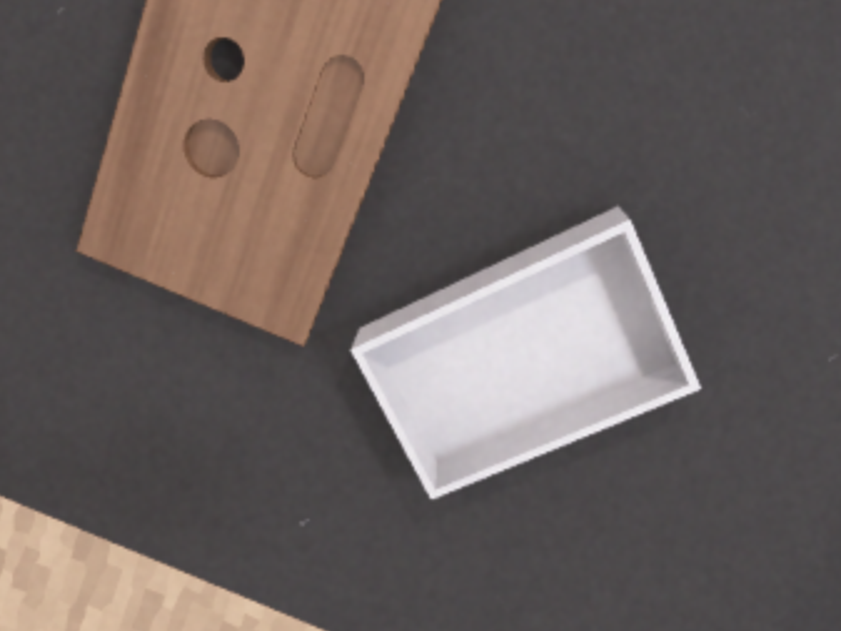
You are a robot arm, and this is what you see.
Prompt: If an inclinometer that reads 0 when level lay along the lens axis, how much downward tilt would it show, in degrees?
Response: 74

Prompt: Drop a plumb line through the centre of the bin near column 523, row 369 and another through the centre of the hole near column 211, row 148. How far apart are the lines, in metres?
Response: 0.13

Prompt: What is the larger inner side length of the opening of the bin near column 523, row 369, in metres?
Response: 0.10

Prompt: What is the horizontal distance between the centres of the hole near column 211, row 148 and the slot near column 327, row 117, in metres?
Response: 0.04

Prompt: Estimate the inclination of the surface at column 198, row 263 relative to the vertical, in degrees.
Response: 90

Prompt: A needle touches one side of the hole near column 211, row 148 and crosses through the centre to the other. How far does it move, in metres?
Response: 0.02

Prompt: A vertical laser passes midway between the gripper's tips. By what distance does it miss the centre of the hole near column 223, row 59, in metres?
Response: 0.14

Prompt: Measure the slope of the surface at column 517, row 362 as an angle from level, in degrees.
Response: 0

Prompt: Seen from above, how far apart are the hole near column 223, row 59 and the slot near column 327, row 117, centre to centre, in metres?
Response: 0.04

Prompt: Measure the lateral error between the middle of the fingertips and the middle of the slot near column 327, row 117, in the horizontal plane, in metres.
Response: 0.11

